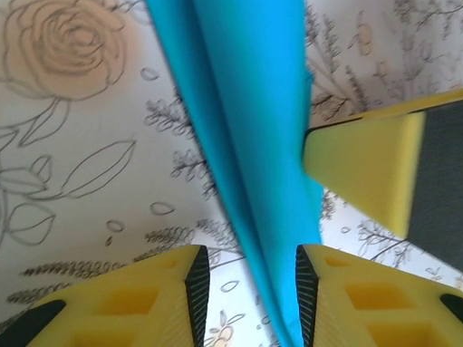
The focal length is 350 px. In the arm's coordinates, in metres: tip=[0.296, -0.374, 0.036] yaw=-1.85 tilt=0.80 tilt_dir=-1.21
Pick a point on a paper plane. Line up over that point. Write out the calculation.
Paper plane: pixel (234, 93)
Spot straight below the gripper: (212, 241)
Error right in the picture: about 0.003 m
Error up in the picture: about 0.045 m
Picture right, in the arm's axes = (cos(yaw), sin(yaw)) = (cos(-1.85), sin(-1.85)) = (-0.276, -0.961)
Picture up, in the arm's axes = (-sin(yaw), cos(yaw)) = (0.961, -0.276)
Move = error right * picture right + error up * picture up = 0.003 * (-0.276, -0.961) + 0.045 * (0.961, -0.276) = (0.042, -0.015) m
Target = tip + move = (0.296, -0.374) + (0.042, -0.015) = (0.338, -0.389) m
Distance to move = sqrt(0.042^2 + (-0.015)^2) = 0.045 m
Already lined up (within 0.02 m)? 0.045 >= 0.02, so no
